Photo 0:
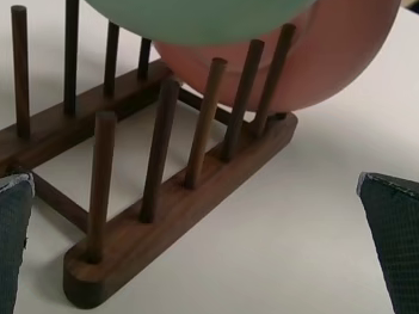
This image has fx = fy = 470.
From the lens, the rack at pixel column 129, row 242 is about 22.3 centimeters away.
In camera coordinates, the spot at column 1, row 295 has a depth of 7.9 centimeters.
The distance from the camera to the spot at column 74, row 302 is 20.7 centimeters.
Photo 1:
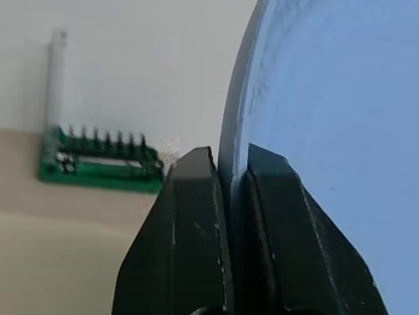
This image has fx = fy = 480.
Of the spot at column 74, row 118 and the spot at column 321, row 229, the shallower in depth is the spot at column 321, row 229.
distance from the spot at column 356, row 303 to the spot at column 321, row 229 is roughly 1.1 centimeters
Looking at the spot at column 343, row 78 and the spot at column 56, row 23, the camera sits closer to the spot at column 343, row 78.
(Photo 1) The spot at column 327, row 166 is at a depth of 13.3 centimeters.
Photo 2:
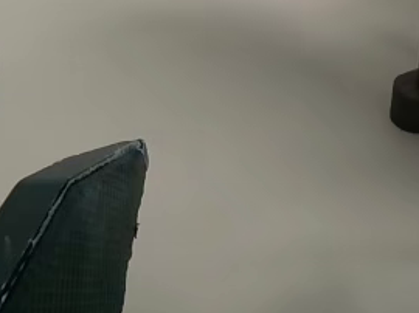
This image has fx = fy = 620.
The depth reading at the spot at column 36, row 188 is 7.8 centimeters.
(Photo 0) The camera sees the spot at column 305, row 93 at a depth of 31.2 centimeters.
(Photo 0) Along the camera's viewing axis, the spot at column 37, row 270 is 21.8 centimeters out.
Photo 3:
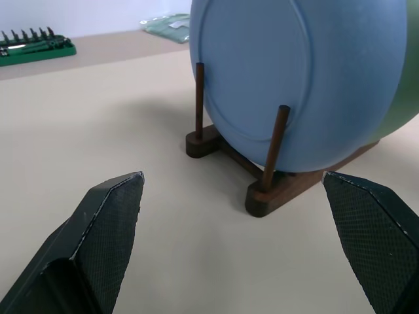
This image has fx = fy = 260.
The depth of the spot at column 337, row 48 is 13.2 centimeters.
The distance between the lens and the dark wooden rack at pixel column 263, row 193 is 21.2 centimeters.
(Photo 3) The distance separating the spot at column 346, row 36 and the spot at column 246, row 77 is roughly 7.5 centimeters.
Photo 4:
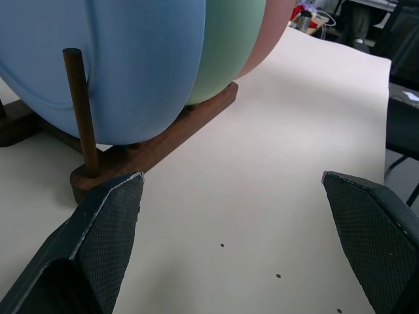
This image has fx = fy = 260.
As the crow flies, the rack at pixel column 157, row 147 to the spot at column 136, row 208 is 11.1 centimeters.
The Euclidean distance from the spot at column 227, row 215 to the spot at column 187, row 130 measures 8.8 centimeters.
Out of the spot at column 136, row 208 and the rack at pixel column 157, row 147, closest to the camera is the spot at column 136, row 208.
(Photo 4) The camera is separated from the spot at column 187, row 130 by 23.0 centimeters.
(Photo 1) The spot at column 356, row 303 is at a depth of 6.5 centimeters.
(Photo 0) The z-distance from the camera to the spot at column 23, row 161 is 26.1 centimeters.
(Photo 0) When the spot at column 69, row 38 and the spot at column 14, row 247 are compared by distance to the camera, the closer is the spot at column 14, row 247.
